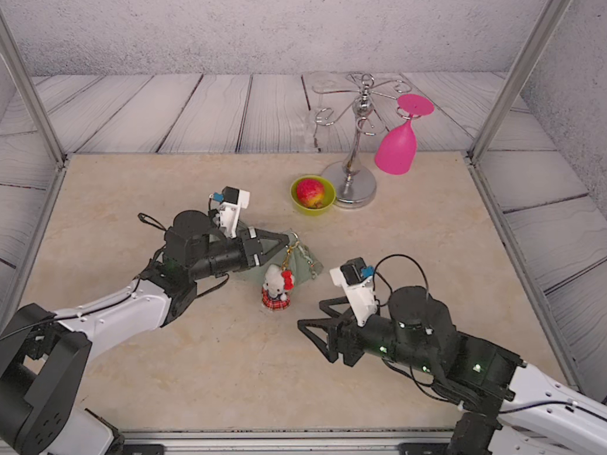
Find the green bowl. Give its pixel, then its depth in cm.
(313, 195), 106.8 cm
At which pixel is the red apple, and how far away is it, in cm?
(310, 191), 107.7 cm
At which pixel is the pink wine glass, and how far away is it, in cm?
(395, 152), 99.1 cm
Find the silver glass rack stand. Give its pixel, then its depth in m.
(351, 183), 1.146 m
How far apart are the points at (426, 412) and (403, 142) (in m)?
0.54
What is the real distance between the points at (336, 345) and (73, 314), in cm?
36.2
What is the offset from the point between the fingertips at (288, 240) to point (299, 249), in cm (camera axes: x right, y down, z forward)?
2.1, 1.8, 1.6
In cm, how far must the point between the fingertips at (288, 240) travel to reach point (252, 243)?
7.8
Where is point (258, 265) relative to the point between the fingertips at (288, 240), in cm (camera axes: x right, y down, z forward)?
-5.6, 3.6, -5.1
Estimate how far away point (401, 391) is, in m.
0.83
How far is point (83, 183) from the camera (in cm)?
118.6
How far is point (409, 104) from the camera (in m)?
0.92
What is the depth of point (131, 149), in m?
1.27
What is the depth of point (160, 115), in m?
1.18
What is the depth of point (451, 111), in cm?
116.8
